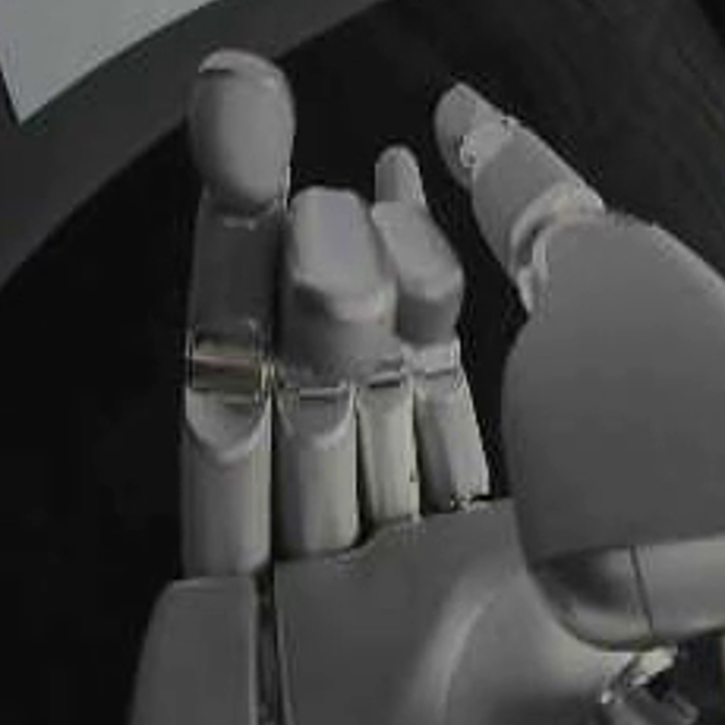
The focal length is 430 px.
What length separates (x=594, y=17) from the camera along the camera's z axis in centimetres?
95.5

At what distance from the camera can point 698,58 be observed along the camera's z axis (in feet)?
3.870

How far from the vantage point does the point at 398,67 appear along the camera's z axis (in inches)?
27.66

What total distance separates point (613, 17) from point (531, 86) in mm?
614

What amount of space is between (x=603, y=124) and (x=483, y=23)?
376 millimetres

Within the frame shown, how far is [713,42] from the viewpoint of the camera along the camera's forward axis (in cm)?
130.9

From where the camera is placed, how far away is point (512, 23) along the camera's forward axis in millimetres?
823

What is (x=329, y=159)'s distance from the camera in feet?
2.071

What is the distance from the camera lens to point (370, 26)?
2.295 feet

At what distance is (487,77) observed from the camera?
764 mm

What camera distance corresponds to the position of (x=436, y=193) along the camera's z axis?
65.9cm

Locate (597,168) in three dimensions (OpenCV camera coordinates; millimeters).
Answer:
(529, -351, 813)

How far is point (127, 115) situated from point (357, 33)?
58.9cm

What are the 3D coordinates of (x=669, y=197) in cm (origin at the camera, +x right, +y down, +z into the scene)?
(82.3, -34.4, 89.1)

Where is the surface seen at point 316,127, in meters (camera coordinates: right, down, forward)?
(-0.084, -0.293, 0.637)
